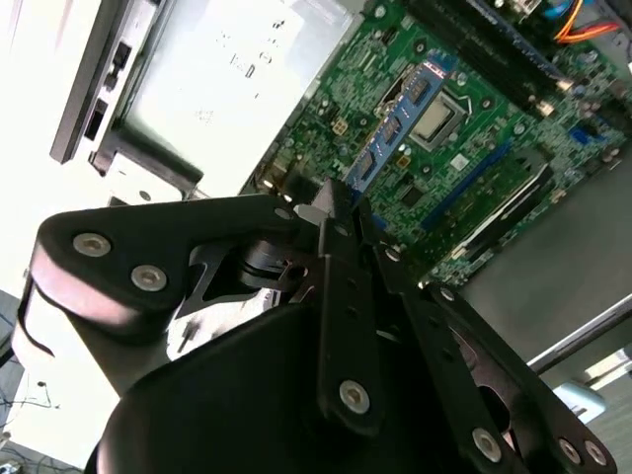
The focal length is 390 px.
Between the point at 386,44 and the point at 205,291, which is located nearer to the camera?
the point at 205,291

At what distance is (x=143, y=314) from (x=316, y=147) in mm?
315

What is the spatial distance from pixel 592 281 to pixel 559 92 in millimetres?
151

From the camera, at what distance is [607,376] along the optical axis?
48.9 cm

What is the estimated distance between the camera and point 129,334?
0.07m

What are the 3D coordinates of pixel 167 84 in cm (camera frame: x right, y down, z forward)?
(-8.0, -8.1, 21.1)

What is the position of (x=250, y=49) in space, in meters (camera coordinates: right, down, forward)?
(-0.033, -0.094, 0.199)

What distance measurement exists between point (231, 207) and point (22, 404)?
2285 millimetres

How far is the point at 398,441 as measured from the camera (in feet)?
0.23

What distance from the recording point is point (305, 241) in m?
0.12

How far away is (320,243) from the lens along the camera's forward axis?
117 millimetres

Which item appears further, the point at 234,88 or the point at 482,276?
the point at 482,276

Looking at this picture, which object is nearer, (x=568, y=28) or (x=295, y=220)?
(x=295, y=220)

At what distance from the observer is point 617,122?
12.79 inches

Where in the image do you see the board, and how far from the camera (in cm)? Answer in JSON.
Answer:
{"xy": [474, 138], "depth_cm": 35.1}

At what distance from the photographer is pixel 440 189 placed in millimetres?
377

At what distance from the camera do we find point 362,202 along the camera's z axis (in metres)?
0.16

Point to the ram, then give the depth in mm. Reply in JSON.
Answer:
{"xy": [395, 129], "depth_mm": 148}
